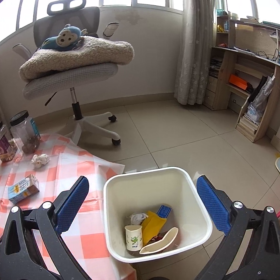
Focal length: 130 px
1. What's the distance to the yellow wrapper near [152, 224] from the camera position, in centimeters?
38.9 centimeters
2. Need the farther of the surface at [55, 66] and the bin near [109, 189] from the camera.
the surface at [55, 66]
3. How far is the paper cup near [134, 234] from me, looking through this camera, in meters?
0.322 meters
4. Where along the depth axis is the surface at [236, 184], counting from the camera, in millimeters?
561 millimeters
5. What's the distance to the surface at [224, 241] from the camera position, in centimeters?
3.9 centimeters
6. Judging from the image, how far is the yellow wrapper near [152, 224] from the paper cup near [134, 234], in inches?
3.6 inches
